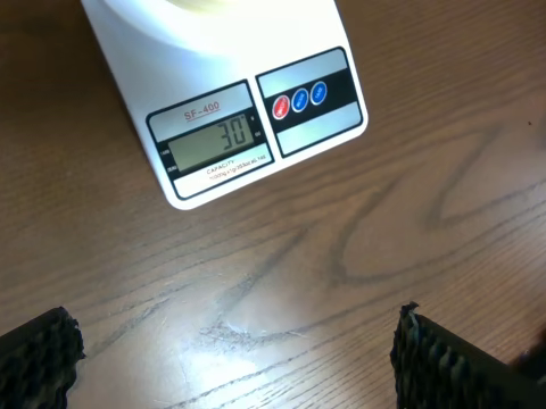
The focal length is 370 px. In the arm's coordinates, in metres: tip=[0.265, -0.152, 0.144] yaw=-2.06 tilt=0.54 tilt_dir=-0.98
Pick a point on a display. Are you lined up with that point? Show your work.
Display: pixel (225, 136)
Where the gripper would land: (173, 258)
Gap right in the image ≈ 0.029 m
Gap up in the image ≈ 0.078 m
Image right, in the arm's axes = (cos(yaw), sin(yaw)) = (cos(-2.06), sin(-2.06)) = (-0.470, -0.883)
Image up, in the arm's axes = (-sin(yaw), cos(yaw)) = (0.883, -0.470)
Move = gap right × image right + gap up × image up = 0.029 × (-0.470, -0.883) + 0.078 × (0.883, -0.470) = (0.055, -0.062) m
Goal = tip + move = (0.265, -0.152) + (0.055, -0.062) = (0.320, -0.214) m
Length of the move = √(0.055² + (-0.062)²) = 0.083 m
Lined up (within 0.02 m)? 0.083 ≥ 0.02, so no
